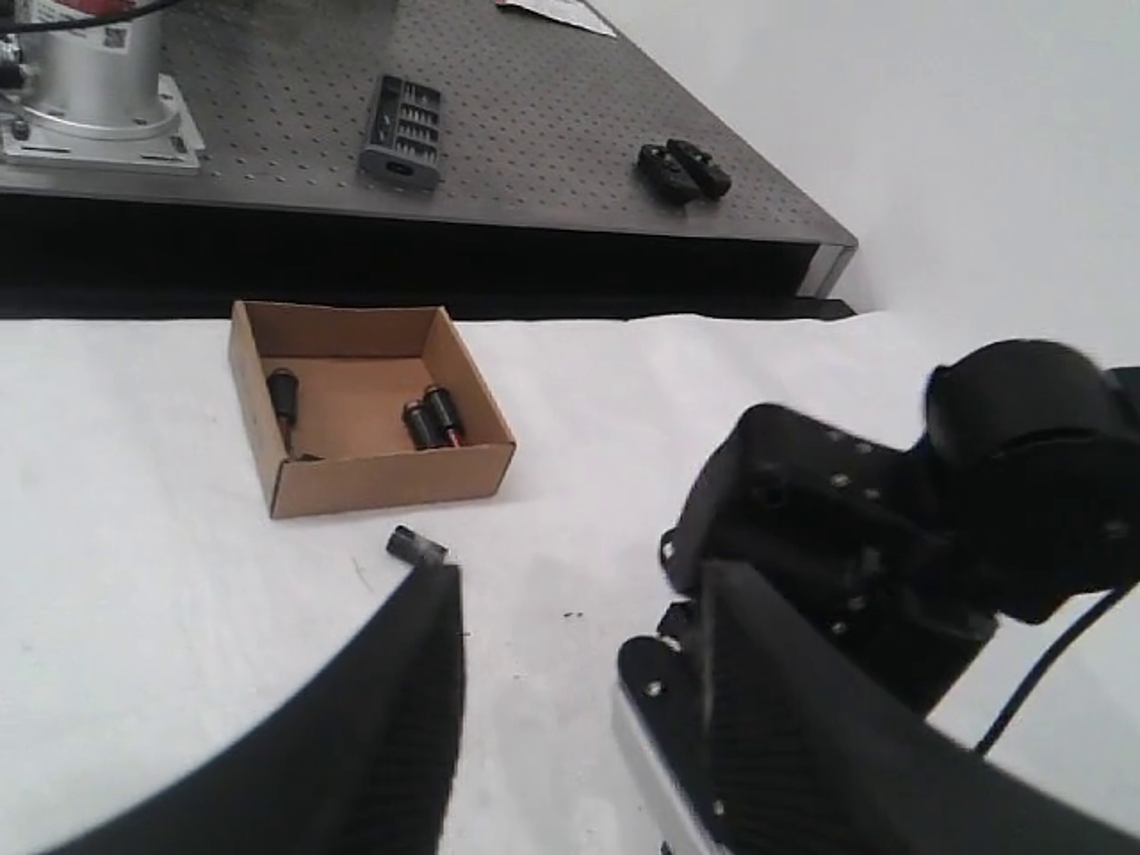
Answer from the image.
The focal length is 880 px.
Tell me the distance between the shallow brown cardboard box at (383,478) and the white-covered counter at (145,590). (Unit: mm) Around 139 mm, point to point.
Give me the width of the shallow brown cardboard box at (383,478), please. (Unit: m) About 0.16 m.
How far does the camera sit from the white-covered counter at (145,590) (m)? I'd estimate 0.46 m.
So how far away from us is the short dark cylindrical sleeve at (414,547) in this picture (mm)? About 526 mm.
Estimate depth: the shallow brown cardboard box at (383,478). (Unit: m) The camera is 0.53 m from the shallow brown cardboard box at (383,478).
